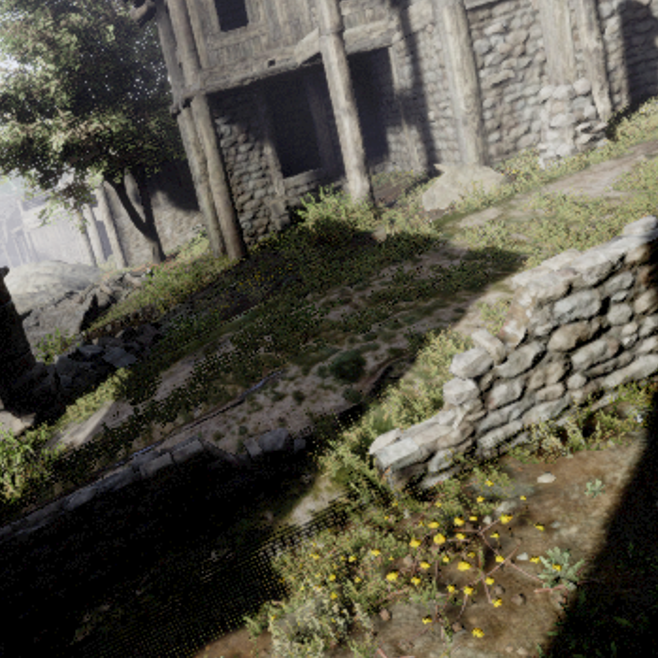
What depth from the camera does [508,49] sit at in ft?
38.0

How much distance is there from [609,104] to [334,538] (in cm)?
1138

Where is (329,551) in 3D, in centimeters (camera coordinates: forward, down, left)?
(394, 137, 3)

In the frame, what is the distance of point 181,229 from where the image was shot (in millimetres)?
31015

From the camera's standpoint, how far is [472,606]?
10.7ft

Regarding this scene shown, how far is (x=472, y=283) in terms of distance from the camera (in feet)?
20.5

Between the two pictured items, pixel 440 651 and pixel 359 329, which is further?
pixel 359 329

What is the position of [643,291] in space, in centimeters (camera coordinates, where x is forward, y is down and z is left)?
(403, -26, -188)

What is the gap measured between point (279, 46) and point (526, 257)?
9.19m

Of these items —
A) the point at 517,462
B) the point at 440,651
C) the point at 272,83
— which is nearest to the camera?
the point at 440,651

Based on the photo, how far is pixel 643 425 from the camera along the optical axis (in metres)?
3.99

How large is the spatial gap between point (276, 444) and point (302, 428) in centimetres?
51

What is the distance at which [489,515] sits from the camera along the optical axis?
3735mm

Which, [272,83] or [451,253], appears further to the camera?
[272,83]

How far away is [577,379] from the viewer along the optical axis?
4.13 meters

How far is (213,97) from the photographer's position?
1388 centimetres

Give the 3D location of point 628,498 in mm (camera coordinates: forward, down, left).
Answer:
(3576, 875, -1544)

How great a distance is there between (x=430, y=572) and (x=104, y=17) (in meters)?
21.9

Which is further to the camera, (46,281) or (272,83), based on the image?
(46,281)

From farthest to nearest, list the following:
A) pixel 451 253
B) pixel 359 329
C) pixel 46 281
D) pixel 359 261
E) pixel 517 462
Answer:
pixel 46 281
pixel 359 261
pixel 451 253
pixel 359 329
pixel 517 462

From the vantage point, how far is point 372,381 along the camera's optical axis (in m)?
5.06

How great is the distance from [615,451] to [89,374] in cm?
823

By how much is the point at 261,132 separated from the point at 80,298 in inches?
301
